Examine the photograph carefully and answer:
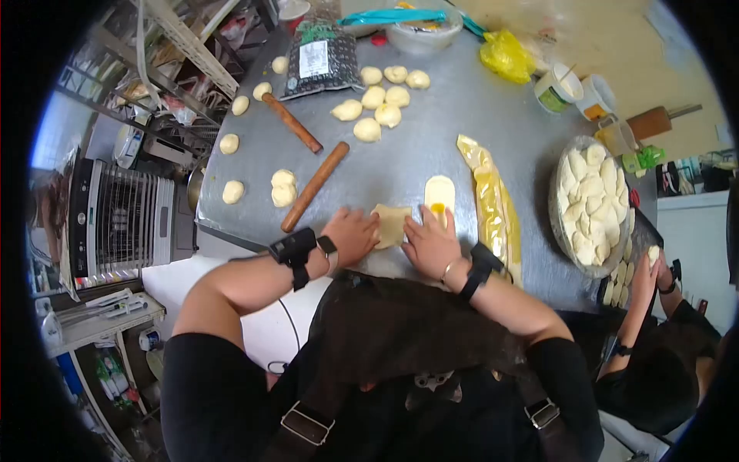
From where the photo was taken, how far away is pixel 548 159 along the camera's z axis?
522 millimetres

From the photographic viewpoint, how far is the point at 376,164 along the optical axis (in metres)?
0.518

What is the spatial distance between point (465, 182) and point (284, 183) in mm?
407

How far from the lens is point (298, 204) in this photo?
47.6 centimetres

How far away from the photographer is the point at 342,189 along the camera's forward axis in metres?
0.514

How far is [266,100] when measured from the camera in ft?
1.586

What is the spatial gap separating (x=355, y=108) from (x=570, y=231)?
0.655 metres

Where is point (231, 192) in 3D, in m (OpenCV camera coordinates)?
(-0.375, -0.093, 0.486)

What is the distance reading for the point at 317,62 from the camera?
0.429 meters

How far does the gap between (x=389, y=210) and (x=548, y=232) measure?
42.6cm

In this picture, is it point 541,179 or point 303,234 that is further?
point 541,179

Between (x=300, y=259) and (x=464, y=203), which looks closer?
(x=300, y=259)

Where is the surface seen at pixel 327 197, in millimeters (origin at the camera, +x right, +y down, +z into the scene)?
(-128, -74, 511)

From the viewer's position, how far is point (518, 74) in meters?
0.481

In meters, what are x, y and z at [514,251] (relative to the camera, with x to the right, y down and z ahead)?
(0.293, 0.047, 0.483)

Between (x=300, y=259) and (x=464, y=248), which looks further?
(x=464, y=248)

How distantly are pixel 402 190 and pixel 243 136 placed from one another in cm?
43.7

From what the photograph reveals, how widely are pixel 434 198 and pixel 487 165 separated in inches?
5.66

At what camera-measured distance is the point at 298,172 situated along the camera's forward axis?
1.670 ft

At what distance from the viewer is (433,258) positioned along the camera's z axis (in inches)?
16.72

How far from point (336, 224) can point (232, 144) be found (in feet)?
1.197
